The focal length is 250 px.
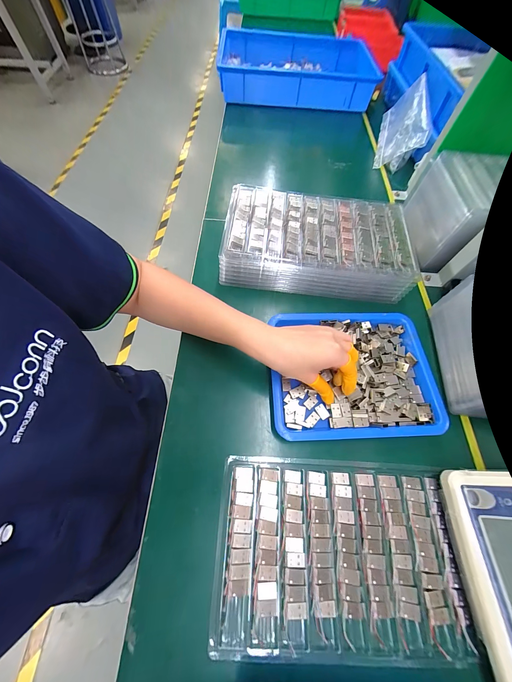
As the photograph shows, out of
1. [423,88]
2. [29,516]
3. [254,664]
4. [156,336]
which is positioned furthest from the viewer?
[156,336]

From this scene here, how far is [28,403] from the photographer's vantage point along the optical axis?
0.170 m

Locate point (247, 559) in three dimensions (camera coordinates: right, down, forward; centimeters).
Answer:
(-0.9, 22.2, 25.4)

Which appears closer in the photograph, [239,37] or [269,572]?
[269,572]

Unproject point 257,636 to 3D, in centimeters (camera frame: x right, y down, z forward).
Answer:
(0.1, 27.5, 23.2)

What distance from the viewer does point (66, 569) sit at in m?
0.219

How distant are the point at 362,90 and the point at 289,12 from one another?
803 mm

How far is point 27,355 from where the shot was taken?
173 millimetres

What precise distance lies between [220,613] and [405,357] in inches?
14.35

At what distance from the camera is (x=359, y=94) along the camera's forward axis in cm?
66.3

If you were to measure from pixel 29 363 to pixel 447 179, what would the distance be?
0.678 m

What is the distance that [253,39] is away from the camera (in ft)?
2.479

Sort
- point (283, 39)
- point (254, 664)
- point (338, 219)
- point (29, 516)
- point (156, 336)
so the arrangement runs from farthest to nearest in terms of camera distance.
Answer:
point (156, 336)
point (283, 39)
point (338, 219)
point (254, 664)
point (29, 516)

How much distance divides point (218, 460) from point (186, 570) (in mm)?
104

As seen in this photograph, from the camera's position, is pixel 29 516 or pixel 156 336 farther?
pixel 156 336

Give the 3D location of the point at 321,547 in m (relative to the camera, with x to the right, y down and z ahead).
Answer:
(0.069, 0.216, 0.261)

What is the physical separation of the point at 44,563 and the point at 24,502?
6.5cm

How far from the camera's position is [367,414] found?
31.2cm

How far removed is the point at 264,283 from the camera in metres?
0.402

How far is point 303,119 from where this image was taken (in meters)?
0.704

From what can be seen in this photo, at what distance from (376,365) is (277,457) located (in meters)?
0.182

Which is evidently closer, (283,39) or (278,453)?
(278,453)

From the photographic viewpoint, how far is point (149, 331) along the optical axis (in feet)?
4.076
